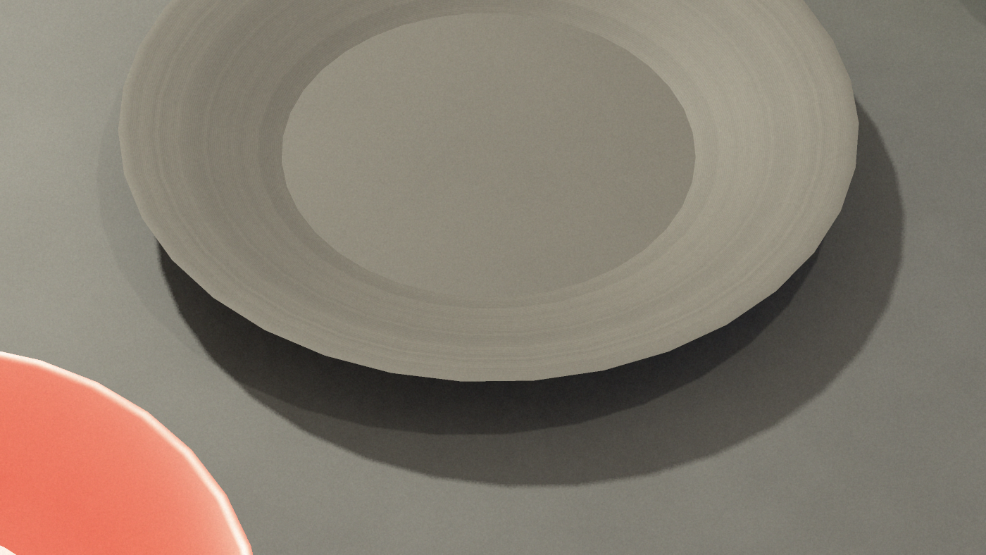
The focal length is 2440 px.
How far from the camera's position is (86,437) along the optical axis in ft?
1.955

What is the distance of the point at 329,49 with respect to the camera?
2.353 feet

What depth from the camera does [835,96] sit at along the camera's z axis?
68.4 centimetres

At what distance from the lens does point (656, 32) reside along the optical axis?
0.720 m

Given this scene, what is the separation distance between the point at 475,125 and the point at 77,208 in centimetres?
11.5

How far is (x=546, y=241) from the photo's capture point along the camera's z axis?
2.181 feet

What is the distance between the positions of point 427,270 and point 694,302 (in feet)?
0.244

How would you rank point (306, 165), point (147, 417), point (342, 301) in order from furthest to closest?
1. point (306, 165)
2. point (342, 301)
3. point (147, 417)

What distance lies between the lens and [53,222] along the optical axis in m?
0.674

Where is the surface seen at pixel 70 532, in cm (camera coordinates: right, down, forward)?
(-10.2, 6.2, 58.9)

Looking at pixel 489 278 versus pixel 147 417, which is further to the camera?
pixel 489 278

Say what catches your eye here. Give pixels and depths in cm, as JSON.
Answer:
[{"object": "plate", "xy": [489, 171], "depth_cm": 68.4}]

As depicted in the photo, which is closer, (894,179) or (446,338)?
(446,338)

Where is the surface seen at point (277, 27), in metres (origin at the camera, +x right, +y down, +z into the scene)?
(-0.063, -0.073, 0.715)

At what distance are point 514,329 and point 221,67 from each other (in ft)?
0.427

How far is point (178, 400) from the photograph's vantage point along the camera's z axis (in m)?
0.630

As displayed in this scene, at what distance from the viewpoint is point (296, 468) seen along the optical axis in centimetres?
61.4

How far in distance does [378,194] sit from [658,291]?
87 mm
